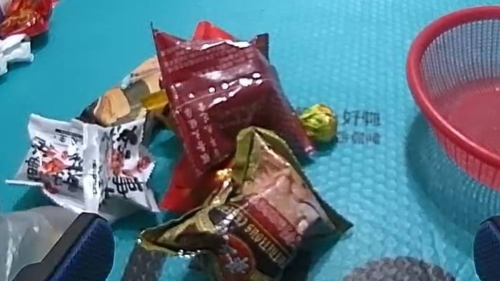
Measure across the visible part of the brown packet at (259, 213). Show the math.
Physical size ≈ 7.7 cm
Endpoints: (208, 274), (299, 166)
Apparent size = √((299 − 208)² + (274 − 166)²) = 141 px
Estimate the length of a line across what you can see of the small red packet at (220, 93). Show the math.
Physical size ≈ 6.8 cm
Endpoints: (170, 102), (279, 83)
Apparent size = √((279 − 170)² + (102 − 83)²) = 111 px
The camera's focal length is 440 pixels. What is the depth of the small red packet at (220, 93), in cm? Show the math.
Depth = focal length × physical size ÷ apparent size = 440 × 6.8 ÷ 111 = 27.0 cm
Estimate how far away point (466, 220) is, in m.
0.254
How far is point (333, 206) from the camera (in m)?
0.270
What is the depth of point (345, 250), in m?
0.246
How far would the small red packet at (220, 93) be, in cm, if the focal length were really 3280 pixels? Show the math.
Depth = focal length × physical size ÷ apparent size = 3280 × 6.8 ÷ 111 = 200.9 cm
